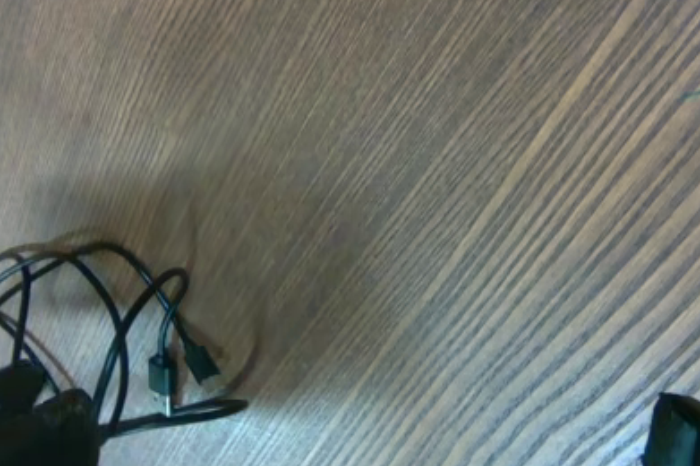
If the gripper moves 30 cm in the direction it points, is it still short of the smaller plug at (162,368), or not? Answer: no
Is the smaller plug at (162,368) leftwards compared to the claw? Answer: yes
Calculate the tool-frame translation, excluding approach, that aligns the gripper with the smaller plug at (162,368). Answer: 10.7 cm to the left and 11.5 cm down
